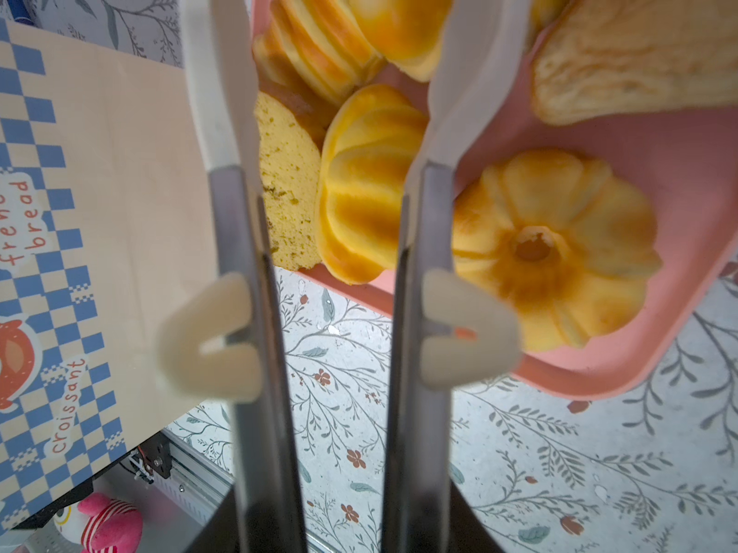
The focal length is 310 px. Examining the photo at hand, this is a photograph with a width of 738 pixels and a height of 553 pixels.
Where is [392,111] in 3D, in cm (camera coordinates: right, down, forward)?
(1.0, -6.9, 13.8)

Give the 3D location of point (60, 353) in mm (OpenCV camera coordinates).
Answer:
(-205, 48, 190)

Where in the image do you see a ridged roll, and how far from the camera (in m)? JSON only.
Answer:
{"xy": [365, 191], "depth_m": 0.132}

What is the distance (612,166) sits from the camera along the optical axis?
0.15 meters

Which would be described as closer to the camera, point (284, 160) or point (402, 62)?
point (402, 62)

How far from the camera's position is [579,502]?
0.20 m

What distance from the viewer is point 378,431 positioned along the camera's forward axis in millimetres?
256

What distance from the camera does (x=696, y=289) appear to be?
14.3cm

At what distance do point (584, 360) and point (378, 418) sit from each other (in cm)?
14.7

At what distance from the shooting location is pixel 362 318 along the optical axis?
0.770 ft

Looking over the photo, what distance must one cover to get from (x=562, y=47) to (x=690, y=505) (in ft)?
0.73

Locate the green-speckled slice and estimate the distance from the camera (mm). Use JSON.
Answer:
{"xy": [288, 191], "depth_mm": 183}

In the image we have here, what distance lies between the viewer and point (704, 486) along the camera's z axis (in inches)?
6.82

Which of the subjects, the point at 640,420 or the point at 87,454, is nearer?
the point at 640,420

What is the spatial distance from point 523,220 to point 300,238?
127 millimetres

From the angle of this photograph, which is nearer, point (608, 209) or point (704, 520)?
point (608, 209)

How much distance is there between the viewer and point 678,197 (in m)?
0.14

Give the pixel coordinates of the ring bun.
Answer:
(542, 249)

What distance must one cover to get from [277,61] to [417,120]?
0.09 meters

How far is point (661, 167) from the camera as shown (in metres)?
0.14
